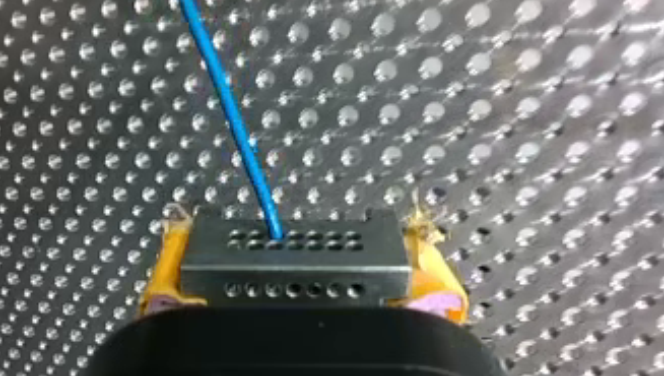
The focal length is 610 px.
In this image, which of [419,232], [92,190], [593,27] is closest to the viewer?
[419,232]

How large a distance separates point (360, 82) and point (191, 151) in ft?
0.325

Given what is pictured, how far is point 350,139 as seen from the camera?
0.294m

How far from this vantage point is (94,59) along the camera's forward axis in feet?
1.042

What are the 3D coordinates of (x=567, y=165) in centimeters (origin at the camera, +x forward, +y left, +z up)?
(27.1, -10.1, 0.9)

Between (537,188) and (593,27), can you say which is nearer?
(593,27)

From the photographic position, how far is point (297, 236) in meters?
0.120

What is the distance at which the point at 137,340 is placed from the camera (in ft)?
0.262

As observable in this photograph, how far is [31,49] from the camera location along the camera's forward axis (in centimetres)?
32.7

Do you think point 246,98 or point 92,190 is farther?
point 92,190

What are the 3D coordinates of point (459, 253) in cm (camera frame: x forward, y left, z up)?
(30.0, -6.2, -3.2)

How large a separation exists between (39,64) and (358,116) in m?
0.180

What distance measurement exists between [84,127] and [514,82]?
0.742ft

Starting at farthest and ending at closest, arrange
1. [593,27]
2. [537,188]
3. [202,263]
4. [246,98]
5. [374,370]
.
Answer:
[246,98]
[537,188]
[593,27]
[202,263]
[374,370]

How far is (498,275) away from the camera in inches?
11.67

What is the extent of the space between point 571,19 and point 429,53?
0.057 meters

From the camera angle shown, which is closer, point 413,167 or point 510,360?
point 413,167

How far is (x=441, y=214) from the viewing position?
0.964 feet

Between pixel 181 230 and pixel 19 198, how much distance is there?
0.289 metres

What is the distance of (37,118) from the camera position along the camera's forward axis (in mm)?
341

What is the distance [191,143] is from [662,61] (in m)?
0.216

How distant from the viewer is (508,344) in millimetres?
307

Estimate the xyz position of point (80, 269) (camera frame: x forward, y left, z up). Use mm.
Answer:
(369, 157, -51)
